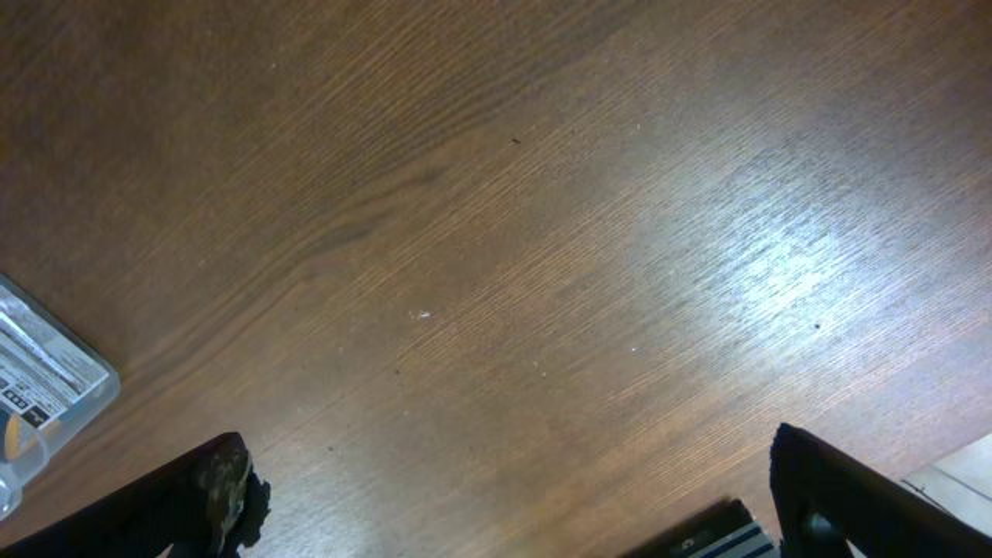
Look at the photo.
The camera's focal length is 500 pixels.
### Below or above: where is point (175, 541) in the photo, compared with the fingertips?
In the photo, point (175, 541) is below the fingertips.

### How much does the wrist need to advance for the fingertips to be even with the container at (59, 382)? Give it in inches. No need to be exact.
Close to 6 inches.

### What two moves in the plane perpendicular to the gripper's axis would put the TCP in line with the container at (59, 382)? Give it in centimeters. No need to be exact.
The alignment correction needed for the container at (59, 382) in the gripper's own frame is 24 centimeters to the left and 10 centimeters down.

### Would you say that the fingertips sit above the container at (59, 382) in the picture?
No.

